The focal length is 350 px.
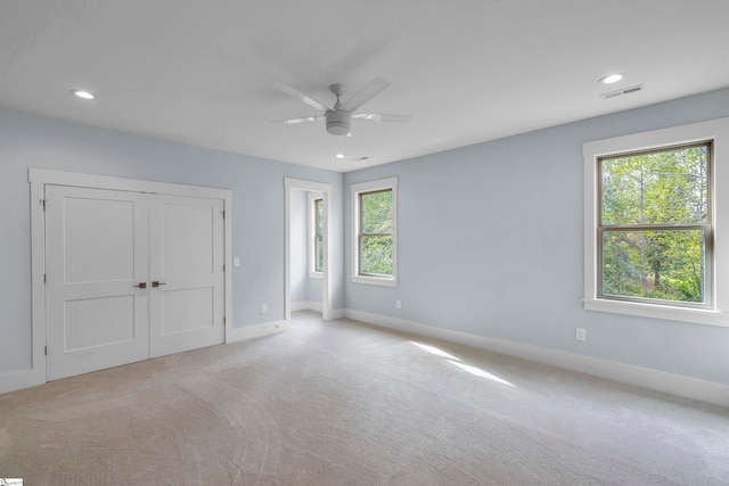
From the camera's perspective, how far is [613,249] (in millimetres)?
3529

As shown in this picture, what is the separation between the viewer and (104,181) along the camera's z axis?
3.75 meters

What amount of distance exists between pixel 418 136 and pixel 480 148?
918 millimetres

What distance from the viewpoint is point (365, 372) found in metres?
3.63

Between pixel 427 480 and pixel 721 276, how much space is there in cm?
299

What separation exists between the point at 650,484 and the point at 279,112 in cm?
382

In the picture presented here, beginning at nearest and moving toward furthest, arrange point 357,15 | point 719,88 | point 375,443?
1. point 357,15
2. point 375,443
3. point 719,88

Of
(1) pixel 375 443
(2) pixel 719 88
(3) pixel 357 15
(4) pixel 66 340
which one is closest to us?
(3) pixel 357 15

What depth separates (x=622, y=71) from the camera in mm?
2572

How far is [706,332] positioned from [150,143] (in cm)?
591

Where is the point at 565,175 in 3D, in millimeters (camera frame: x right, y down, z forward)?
(2175, -727, 3744)

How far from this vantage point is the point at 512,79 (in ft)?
8.80

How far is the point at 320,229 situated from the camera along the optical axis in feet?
23.5

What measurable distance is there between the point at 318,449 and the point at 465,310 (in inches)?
114

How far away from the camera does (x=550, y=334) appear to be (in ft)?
12.7

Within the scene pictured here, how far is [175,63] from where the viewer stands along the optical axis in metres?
2.41

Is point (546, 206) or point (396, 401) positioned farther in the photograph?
point (546, 206)

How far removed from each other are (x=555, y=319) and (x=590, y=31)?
9.38 ft

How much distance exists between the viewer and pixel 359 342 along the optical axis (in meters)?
4.72

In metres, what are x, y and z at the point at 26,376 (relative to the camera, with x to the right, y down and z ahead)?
(-3.22, 1.27, 3.30)

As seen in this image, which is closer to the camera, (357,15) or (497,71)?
(357,15)

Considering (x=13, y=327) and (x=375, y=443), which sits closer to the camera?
(x=375, y=443)

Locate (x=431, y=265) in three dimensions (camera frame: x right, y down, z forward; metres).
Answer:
(0.97, 0.33, 5.04)
